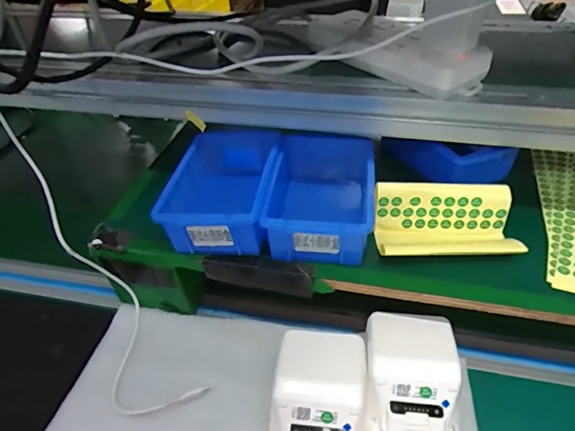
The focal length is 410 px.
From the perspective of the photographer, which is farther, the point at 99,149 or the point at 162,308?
the point at 99,149

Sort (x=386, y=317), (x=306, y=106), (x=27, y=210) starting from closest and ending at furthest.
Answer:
(x=386, y=317) → (x=306, y=106) → (x=27, y=210)

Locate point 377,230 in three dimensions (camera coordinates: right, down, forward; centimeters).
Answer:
(8.9, 1.4, 40.6)

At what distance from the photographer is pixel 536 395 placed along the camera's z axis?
391mm

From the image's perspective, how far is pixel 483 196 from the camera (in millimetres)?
381

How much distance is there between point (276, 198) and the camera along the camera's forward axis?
444 millimetres

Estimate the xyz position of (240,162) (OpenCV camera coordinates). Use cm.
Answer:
(-5.4, -6.0, 47.4)

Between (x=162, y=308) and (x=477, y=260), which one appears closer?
(x=477, y=260)

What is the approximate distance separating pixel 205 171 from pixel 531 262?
332 millimetres

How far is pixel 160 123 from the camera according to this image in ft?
2.634

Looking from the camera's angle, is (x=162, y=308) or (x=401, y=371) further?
(x=162, y=308)

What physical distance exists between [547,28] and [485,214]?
11.21 inches

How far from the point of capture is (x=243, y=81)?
0.416m

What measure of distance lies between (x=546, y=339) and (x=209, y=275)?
14.43 inches

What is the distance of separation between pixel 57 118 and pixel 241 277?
70.5 cm

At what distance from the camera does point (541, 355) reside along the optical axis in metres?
0.424

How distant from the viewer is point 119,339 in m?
0.449

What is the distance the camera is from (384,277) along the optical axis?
37.4cm

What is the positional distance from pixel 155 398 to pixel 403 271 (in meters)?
0.269

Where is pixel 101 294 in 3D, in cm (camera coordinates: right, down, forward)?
(-22.9, 9.8, 51.3)

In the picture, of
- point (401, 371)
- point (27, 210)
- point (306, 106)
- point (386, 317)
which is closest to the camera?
point (401, 371)

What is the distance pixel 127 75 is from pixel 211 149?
120mm

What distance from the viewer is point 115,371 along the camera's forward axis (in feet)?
1.386
